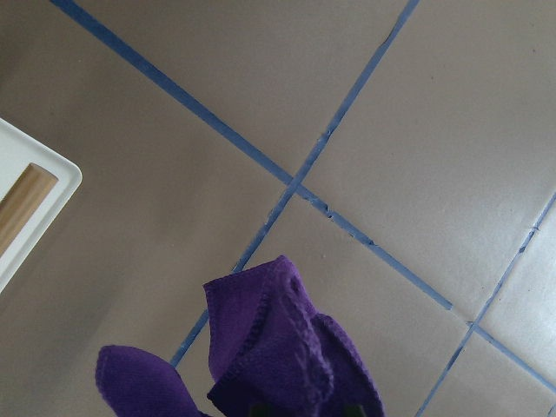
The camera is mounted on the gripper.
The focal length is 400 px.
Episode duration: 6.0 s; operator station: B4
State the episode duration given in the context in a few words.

6.0 s

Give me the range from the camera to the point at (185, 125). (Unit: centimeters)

33.2

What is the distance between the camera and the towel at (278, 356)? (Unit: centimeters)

15.1

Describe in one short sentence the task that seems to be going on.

A purple cloth seems to be being handled or moved over a surface.

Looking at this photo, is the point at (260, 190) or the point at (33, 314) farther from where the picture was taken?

point at (260, 190)

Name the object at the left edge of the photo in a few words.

White tray-like object with a brown piece

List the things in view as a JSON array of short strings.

["purple cloth", "white tray-like object", "brown piece", "blue lines", "grey surface"]

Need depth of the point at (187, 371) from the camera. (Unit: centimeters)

39.2

